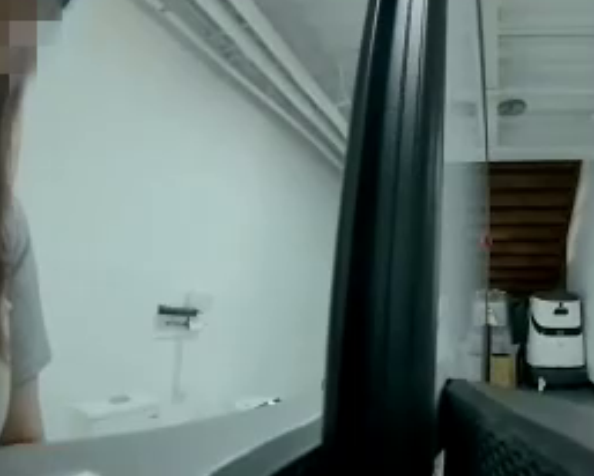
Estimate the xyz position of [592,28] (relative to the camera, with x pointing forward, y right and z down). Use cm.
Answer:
(124.5, 152.6, -119.0)

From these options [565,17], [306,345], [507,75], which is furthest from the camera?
[306,345]

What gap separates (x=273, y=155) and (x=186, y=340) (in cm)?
140.4

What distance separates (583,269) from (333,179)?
2714 millimetres

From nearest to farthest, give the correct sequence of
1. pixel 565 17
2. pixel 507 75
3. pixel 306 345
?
pixel 565 17, pixel 507 75, pixel 306 345

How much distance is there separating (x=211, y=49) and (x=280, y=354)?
2.061 m

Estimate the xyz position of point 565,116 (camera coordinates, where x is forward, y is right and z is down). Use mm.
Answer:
(2110, 2067, -991)

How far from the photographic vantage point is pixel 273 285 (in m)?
2.642

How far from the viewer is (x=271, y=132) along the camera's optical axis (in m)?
2.627

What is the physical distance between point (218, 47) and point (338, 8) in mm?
717

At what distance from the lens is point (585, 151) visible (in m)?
2.126

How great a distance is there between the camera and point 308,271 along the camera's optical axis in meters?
3.066

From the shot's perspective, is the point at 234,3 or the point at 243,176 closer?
the point at 234,3

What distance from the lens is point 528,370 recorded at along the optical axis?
2.769m

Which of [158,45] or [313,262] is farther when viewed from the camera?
[313,262]

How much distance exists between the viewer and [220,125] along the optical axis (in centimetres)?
218.3

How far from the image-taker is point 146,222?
1.771 m

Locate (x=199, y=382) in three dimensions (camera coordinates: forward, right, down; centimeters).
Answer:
(198.7, -56.4, 78.5)

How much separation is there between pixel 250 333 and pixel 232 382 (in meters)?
0.334

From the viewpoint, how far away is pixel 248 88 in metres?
2.179

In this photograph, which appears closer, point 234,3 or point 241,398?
point 234,3

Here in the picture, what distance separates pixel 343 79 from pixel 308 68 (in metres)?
0.263

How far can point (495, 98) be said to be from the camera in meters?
1.871
